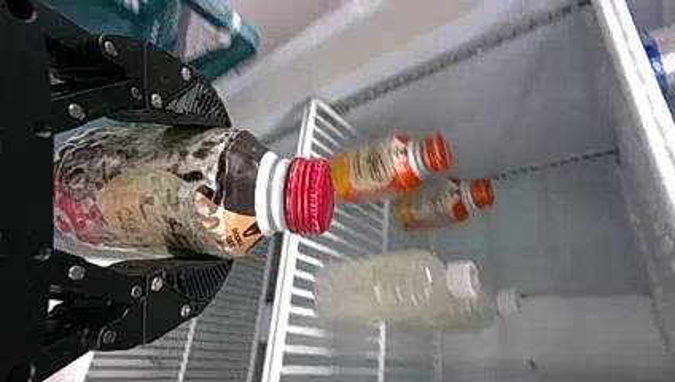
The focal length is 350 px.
Which sits further from the lens, the bottle at 172,194 or pixel 378,164? Reply in plain English. Answer "missing" if you can't see it.
Answer:
Pixel 378,164 is the farther one.
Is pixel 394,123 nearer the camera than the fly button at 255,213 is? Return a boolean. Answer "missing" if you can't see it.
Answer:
missing
